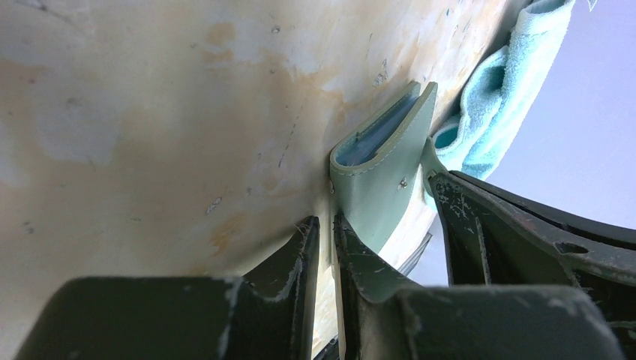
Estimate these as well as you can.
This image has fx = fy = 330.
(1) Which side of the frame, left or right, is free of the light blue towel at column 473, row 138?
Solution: left
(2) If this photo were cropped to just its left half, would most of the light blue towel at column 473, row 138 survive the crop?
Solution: no
